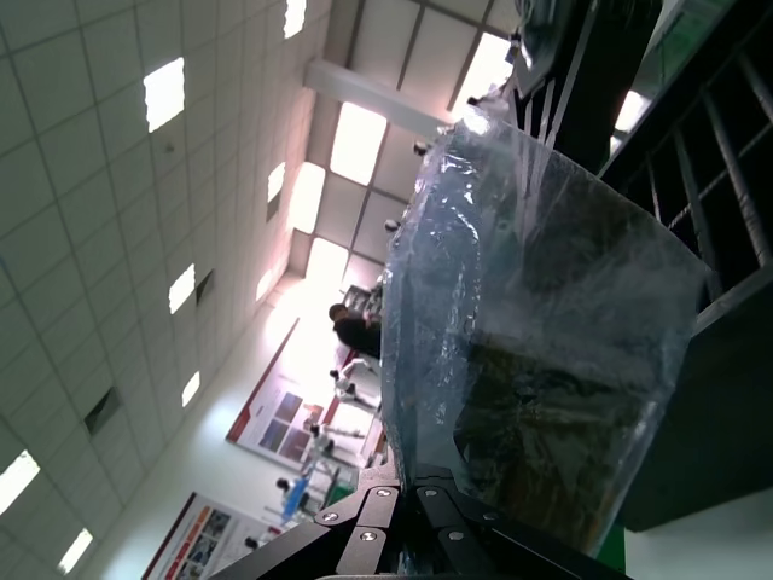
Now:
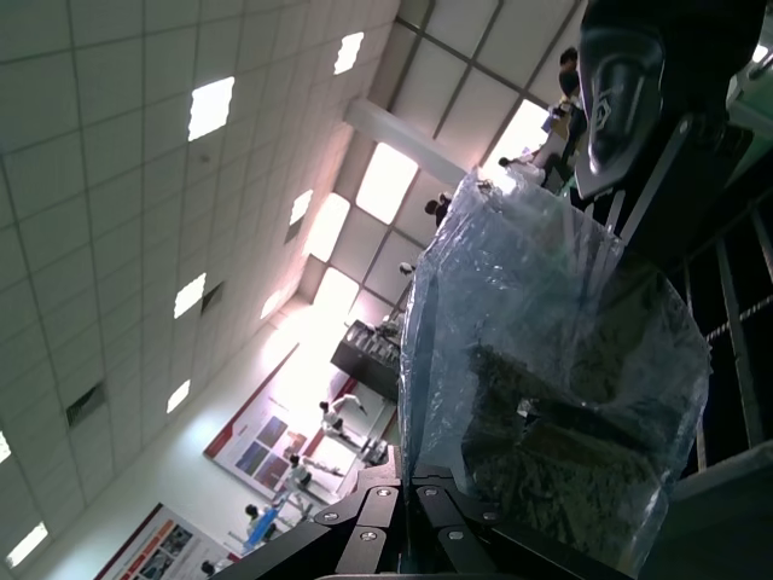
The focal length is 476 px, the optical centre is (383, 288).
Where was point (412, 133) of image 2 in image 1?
[375, 87]
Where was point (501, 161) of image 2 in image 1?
[469, 101]
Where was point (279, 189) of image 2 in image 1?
[251, 167]
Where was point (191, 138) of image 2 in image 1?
[151, 129]
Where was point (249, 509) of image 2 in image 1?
[280, 483]
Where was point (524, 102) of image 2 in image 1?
[484, 35]
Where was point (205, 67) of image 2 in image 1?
[151, 51]
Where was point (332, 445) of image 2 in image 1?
[349, 410]
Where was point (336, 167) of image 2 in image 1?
[304, 135]
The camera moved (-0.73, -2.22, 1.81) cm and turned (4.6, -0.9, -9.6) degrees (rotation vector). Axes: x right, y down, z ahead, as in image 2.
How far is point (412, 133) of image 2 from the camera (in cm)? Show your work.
In image 1: (375, 87)
Lens distortion: small
With the camera's turn undone = (375, 87) rotated by (-4.6, 0.9, 9.6) degrees = (412, 132)
Shift in y = 132 - 133 = -1 px, too small to triangulate
Depth by eye: about 758.7 cm
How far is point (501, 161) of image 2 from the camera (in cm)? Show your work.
In image 1: (469, 101)
Lens distortion: small
With the camera's turn undone = (469, 101) rotated by (-4.6, 0.9, 9.6) degrees = (501, 160)
Shift in y = 160 - 161 = -1 px, too small to triangulate
Depth by eye: about 702.5 cm
